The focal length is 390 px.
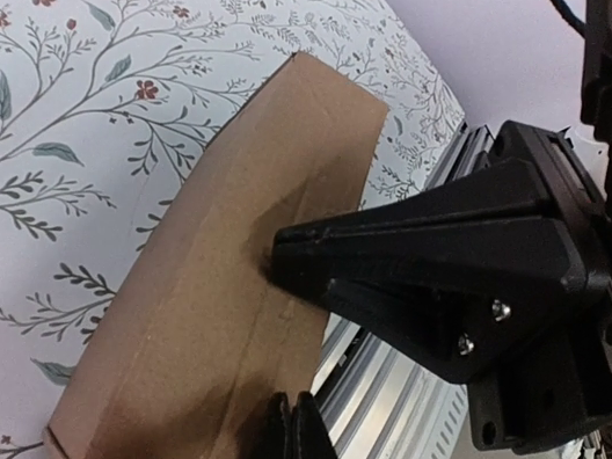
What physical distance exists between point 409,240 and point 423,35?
2.134 ft

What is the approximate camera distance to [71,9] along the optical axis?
7.53 inches

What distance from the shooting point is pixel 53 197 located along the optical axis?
159mm

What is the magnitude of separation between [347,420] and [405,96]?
1.222 feet

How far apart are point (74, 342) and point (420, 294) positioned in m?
0.141

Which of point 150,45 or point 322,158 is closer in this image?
point 322,158

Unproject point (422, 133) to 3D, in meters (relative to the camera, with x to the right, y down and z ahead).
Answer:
(0.140, -0.113, 0.449)

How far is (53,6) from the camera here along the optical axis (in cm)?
18.3

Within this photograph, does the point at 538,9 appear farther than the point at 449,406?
Yes

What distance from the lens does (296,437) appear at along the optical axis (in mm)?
74

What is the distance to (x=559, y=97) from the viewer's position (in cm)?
55.0

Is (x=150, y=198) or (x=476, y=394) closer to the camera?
(x=476, y=394)

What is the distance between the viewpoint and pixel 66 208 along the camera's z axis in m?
0.162

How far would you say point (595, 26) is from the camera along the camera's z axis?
6.5cm

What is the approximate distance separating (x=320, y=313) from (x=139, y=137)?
0.487 feet

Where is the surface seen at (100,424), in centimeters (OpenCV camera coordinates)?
(-4.6, 4.5, 7.5)

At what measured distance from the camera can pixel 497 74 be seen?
58.8cm

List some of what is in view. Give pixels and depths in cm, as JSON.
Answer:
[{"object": "cardboard", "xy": [213, 305], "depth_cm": 10.0}]
